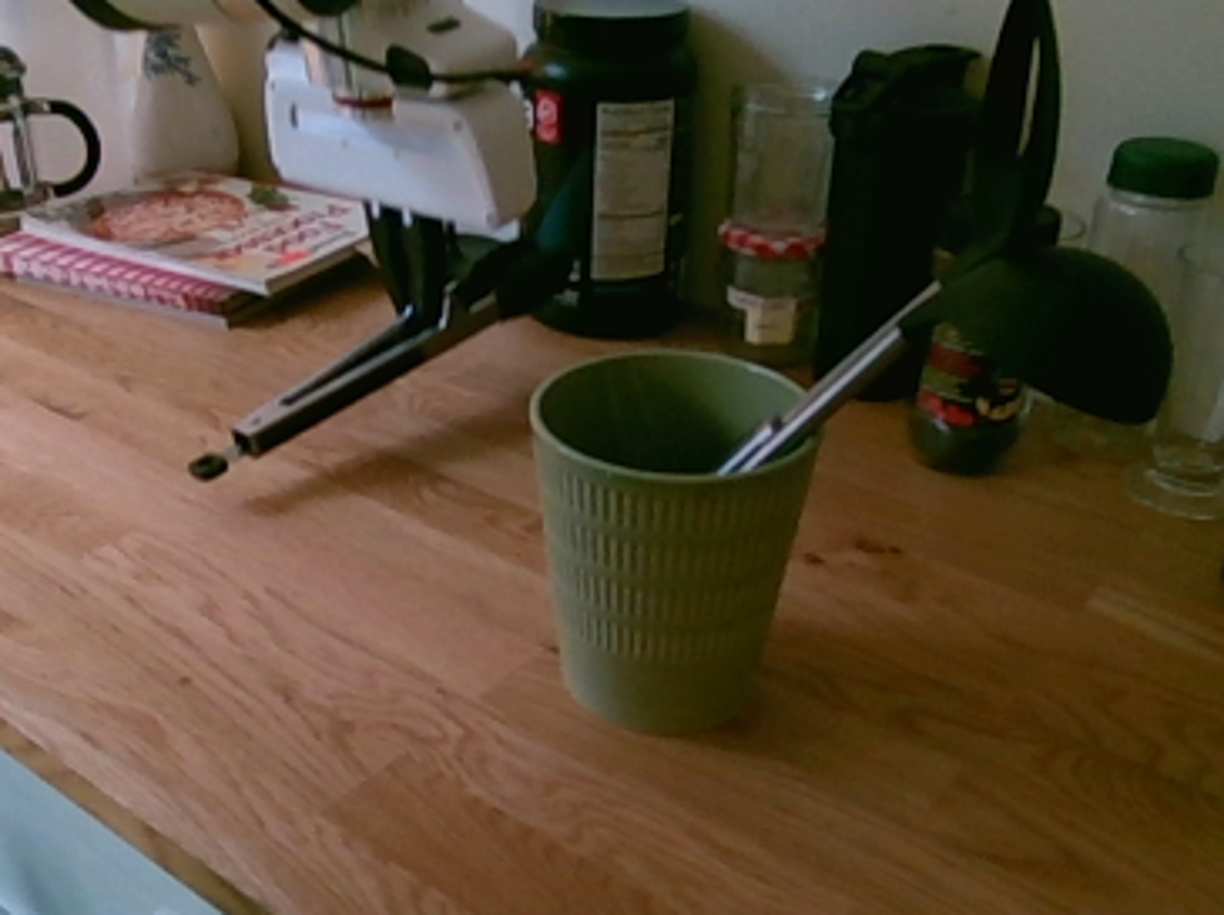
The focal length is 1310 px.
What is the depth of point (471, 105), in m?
0.716
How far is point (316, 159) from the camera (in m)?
0.825
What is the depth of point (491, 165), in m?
0.727
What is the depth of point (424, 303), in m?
0.846
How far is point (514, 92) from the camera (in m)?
0.736
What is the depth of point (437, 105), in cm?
71.9
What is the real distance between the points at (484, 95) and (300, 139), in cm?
15.7
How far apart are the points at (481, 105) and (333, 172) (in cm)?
13.8
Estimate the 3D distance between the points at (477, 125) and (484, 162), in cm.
2.0
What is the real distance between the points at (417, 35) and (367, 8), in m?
0.030
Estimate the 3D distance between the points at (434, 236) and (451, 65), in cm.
13.8
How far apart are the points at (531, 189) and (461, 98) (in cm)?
6.7
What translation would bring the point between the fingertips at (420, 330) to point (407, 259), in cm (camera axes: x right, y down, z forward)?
-0.5, -3.7, -4.4
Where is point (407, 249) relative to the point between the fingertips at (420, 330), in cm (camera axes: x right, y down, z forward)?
-0.5, -4.3, -4.9
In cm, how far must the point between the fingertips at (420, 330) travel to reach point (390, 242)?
6.6
